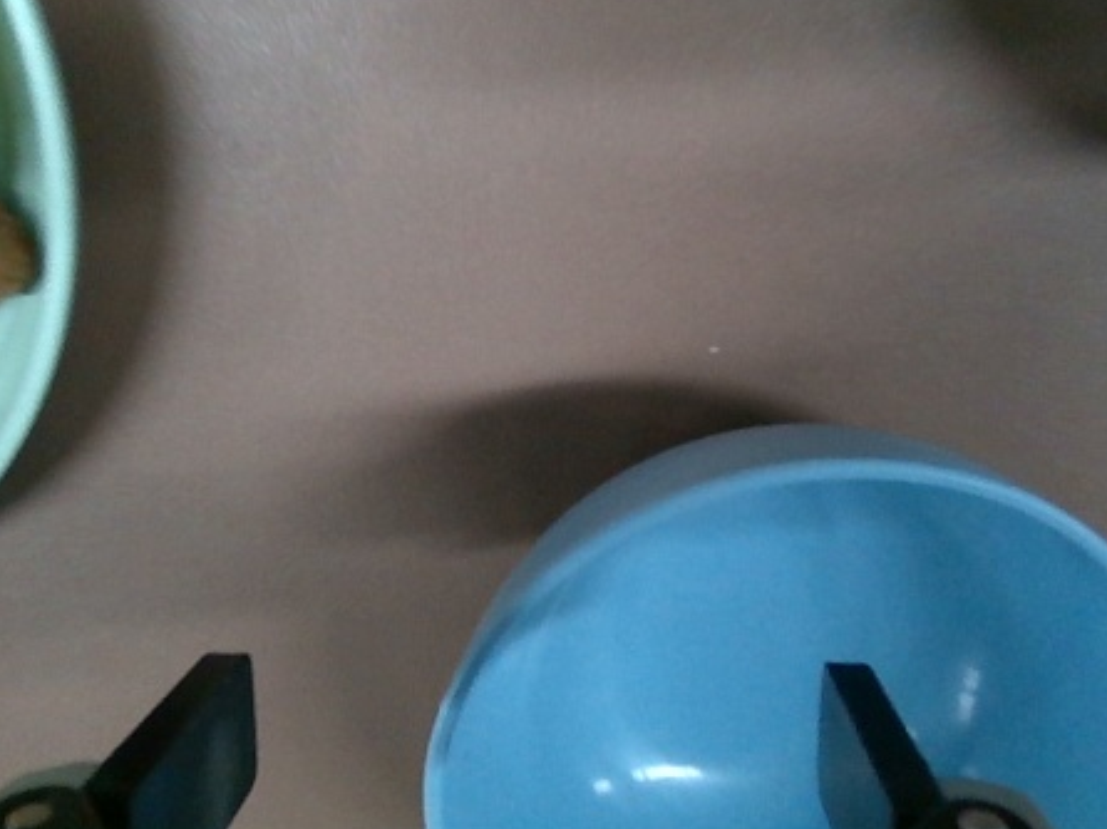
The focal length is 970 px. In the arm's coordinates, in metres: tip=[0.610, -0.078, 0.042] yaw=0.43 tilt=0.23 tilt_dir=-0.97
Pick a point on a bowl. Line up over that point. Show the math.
Bowl: at (840, 587)
Going straight down, the gripper lands at: (541, 581)
Error right in the picture ≈ 0.066 m
Error up in the picture ≈ -0.007 m
Picture right, in the arm's axes = (cos(yaw), sin(yaw)) = (cos(0.43), sin(0.43)) = (0.909, 0.417)
Picture up, in the arm's axes = (-sin(yaw), cos(yaw)) = (-0.417, 0.909)
Move = error right * picture right + error up * picture up = 0.066 * (0.909, 0.417) + (-0.007) * (-0.417, 0.909) = (0.063, 0.021) m
Goal = tip + move = (0.610, -0.078) + (0.063, 0.021) = (0.673, -0.057) m
Length of the move = sqrt(0.063^2 + 0.021^2) = 0.066 m
Lined up before the move (within 0.02 m)? 0.066 >= 0.02, so no
